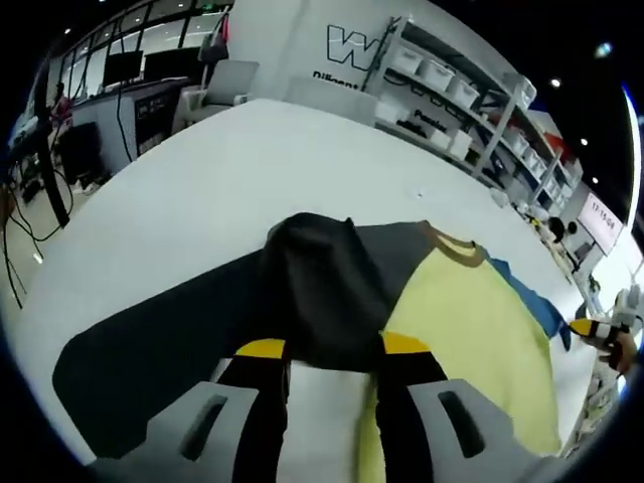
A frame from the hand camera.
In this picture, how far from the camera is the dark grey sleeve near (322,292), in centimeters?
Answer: 14.7 cm
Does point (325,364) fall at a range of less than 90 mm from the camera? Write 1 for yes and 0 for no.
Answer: 0
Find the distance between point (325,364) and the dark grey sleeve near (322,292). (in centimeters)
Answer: 5.1 cm
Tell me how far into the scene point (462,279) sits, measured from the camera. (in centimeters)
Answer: 21.8 cm
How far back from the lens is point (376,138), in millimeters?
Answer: 660 mm
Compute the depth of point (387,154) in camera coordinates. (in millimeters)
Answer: 537 mm
